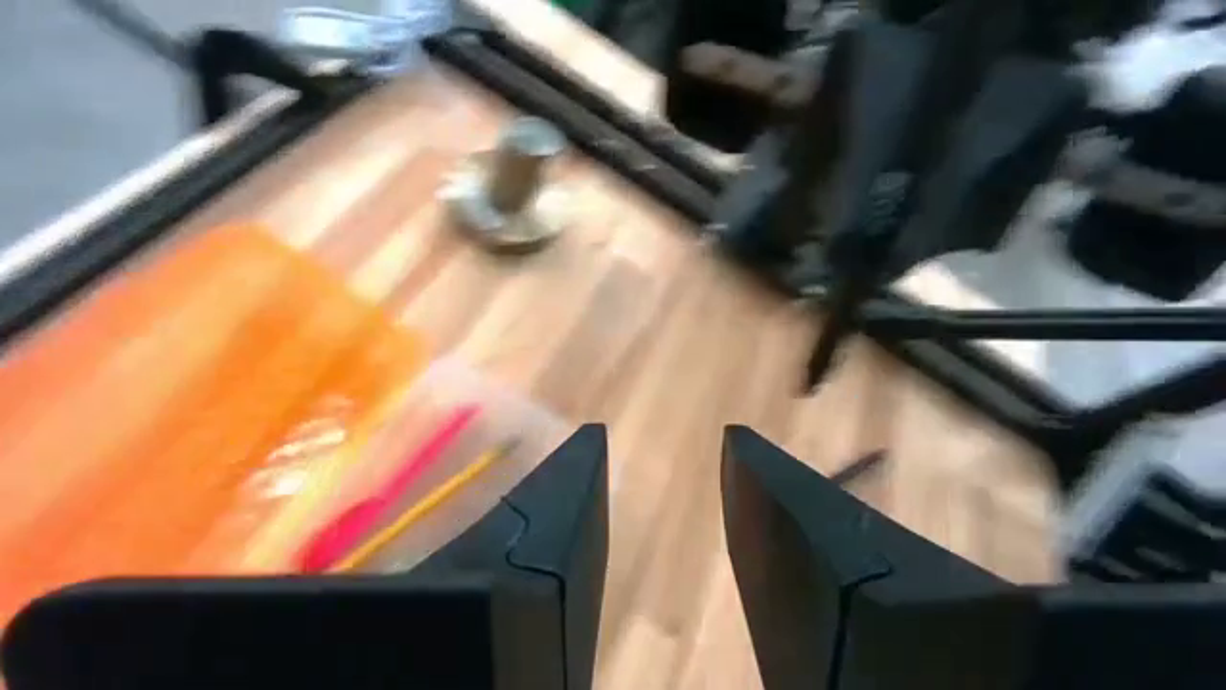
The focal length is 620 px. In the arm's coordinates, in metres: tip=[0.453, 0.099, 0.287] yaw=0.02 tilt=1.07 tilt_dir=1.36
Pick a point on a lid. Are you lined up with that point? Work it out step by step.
Lid: pixel (173, 384)
Where the gripper would land, going straight down: below the image
Error right in the image ≈ -0.161 m
Error up in the image ≈ 0.135 m
Image right, in the arm's axes = (cos(yaw), sin(yaw)) = (cos(0.02), sin(0.02)) = (1.000, 0.020)
Image up, in the arm's axes = (-sin(yaw), cos(yaw)) = (-0.020, 1.000)
Move = error right × image right + error up × image up = -0.161 × (1.000, 0.020) + 0.135 × (-0.020, 1.000) = (-0.164, 0.132) m
Goal = tip + move = (0.453, 0.099) + (-0.164, 0.132) = (0.289, 0.231) m
Length of the move = √((-0.164)² + 0.132²) = 0.211 m
Lined up (within 0.02 m)? 0.211 ≥ 0.02, so no
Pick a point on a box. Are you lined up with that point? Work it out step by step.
Box: pixel (414, 470)
Where the gripper would land, going straight down: below the image
Error right in the image ≈ -0.031 m
Error up in the image ≈ 0.118 m
Image right, in the arm's axes = (cos(yaw), sin(yaw)) = (cos(0.02), sin(0.02)) = (1.000, 0.020)
Image up, in the arm's axes = (-sin(yaw), cos(yaw)) = (-0.020, 1.000)
Move = error right × image right + error up × image up = -0.031 × (1.000, 0.020) + 0.118 × (-0.020, 1.000) = (-0.033, 0.117) m
Goal = tip + move = (0.453, 0.099) + (-0.033, 0.117) = (0.420, 0.216) m
Length of the move = √((-0.033)² + 0.117²) = 0.122 m
Lined up (within 0.02 m)? 0.122 ≥ 0.02, so no
